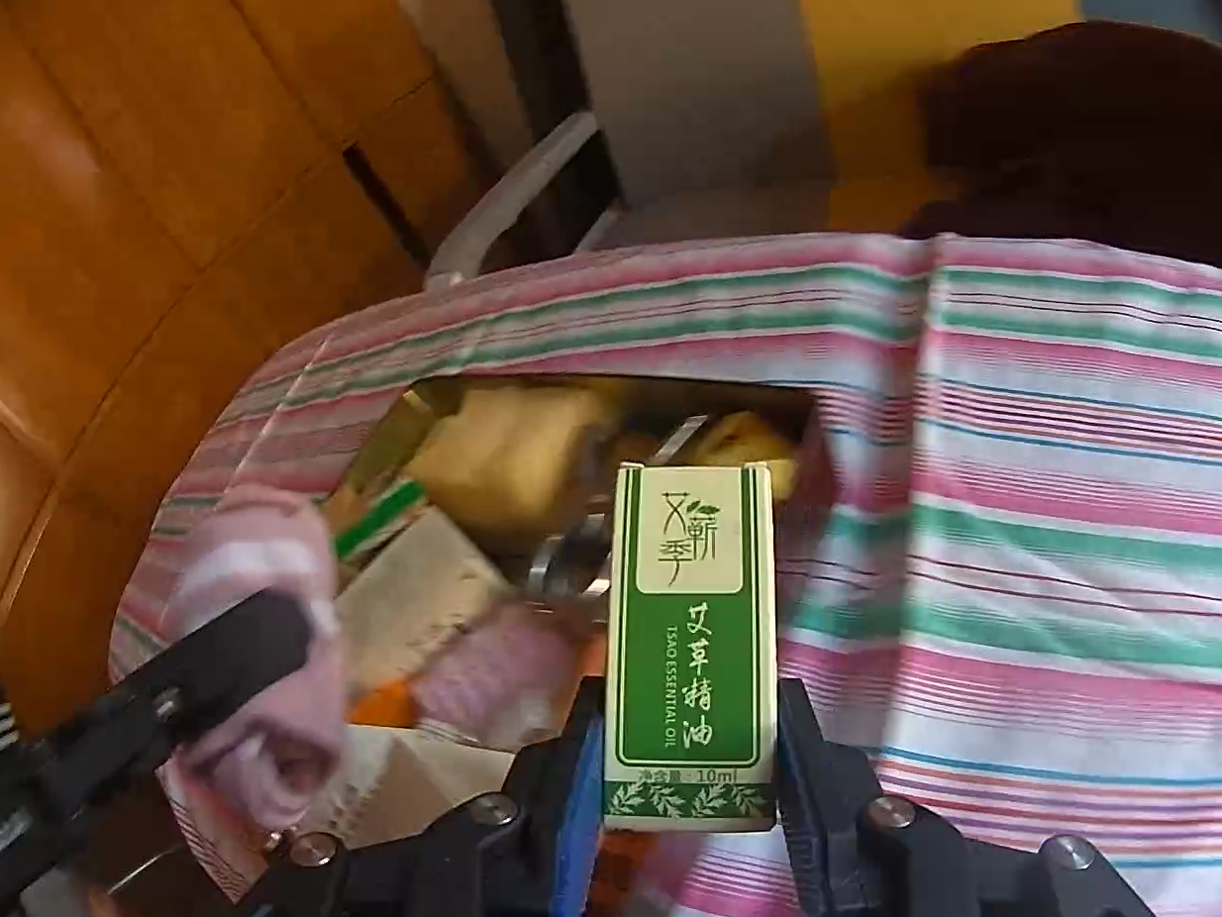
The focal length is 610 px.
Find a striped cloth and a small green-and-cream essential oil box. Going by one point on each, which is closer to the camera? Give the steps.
Striped cloth: at (1138, 533), depth ≈ 20.6 cm
Small green-and-cream essential oil box: at (692, 643), depth ≈ 10.6 cm
Comparison: 10.6 < 20.6
Answer: small green-and-cream essential oil box
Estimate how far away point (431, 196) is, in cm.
108.8
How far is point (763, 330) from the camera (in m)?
0.339
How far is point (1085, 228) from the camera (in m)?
0.417
